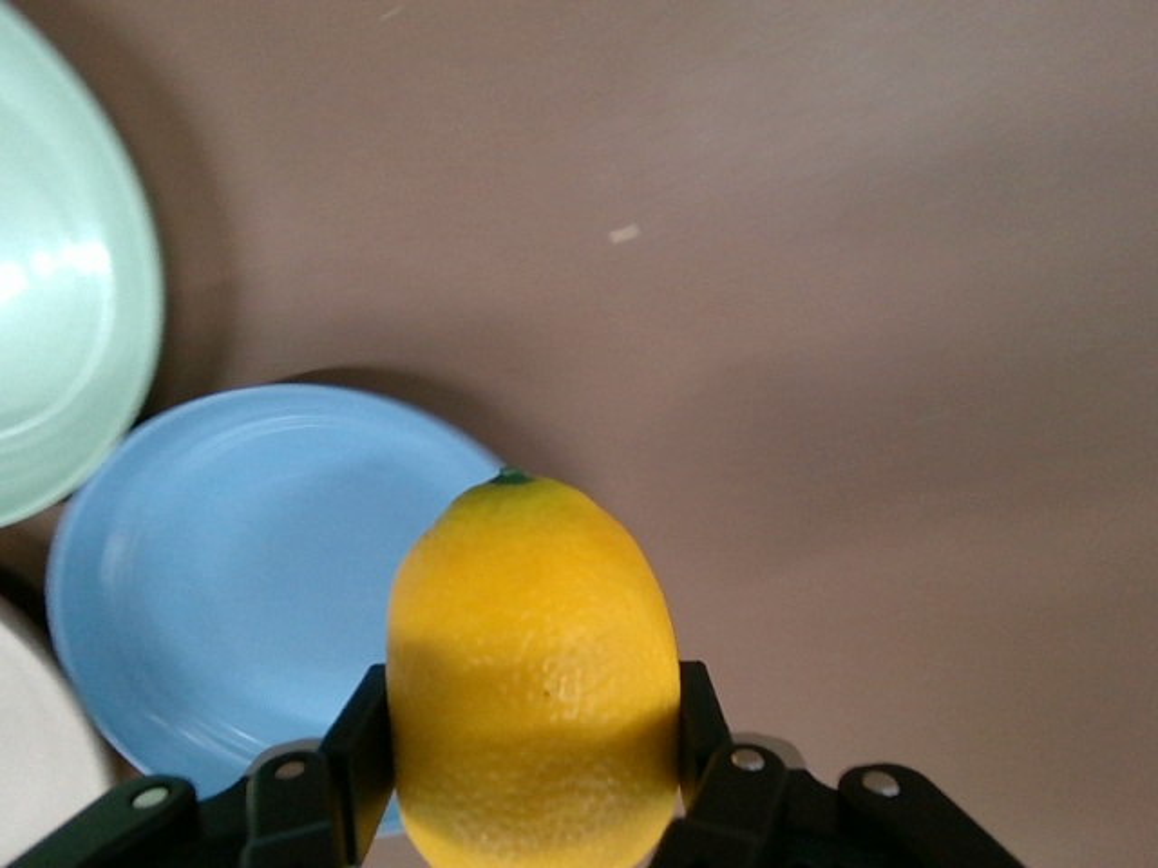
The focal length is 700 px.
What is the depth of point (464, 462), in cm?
26.1
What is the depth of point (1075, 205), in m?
0.255
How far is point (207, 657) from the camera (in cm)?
28.8
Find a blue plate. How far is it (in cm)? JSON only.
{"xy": [227, 556], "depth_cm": 27.7}
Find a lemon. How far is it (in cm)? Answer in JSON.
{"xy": [532, 660], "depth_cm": 12.7}
